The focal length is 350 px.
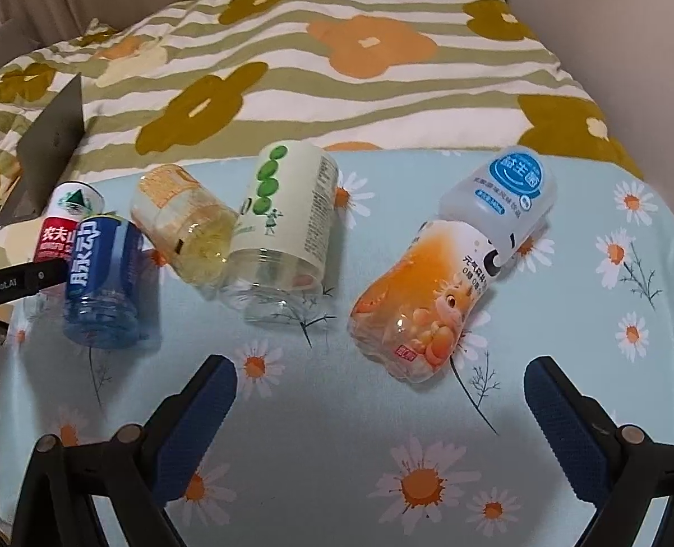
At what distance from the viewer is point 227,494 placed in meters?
0.19

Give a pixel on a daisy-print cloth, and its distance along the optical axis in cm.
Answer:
[377, 441], 19.6 cm

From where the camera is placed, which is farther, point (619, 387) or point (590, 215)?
point (590, 215)

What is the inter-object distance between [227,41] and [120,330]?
2.790 feet

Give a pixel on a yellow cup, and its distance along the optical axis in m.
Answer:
(186,222), 0.204 m

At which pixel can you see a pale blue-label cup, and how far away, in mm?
[506,194], 190 mm

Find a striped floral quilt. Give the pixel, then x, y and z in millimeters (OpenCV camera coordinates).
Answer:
(349, 65), at (14, -431, 624)

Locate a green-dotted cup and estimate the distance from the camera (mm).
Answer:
(284, 222), 194 mm

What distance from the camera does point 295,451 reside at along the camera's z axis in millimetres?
198

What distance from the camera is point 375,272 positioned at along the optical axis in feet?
0.79

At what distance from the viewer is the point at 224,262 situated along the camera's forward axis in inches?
8.12

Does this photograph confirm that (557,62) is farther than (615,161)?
Yes

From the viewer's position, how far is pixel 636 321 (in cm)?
20.2

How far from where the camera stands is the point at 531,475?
17.2 cm

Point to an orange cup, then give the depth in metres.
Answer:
(427,301), 0.171 metres

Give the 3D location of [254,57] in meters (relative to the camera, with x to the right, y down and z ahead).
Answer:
(-0.192, -0.463, 0.627)

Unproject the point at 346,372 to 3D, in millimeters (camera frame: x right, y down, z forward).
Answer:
(5, 64, 216)

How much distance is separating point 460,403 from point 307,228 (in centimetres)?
14.5

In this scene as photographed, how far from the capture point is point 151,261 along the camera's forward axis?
0.866ft

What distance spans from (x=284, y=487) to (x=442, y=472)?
0.330 ft

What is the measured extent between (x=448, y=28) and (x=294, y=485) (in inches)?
36.74

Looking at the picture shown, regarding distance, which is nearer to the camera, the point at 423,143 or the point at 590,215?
the point at 590,215

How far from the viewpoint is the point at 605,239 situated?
0.23m
